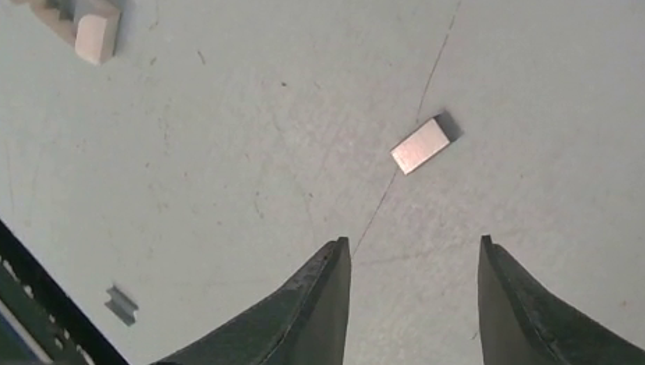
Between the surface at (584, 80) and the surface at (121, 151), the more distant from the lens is the surface at (121, 151).
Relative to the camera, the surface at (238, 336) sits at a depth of 9cm.
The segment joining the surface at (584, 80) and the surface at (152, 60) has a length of 23cm.
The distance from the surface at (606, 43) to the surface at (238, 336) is 16cm.
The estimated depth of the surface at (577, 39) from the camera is 20cm.
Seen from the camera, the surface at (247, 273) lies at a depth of 34cm.
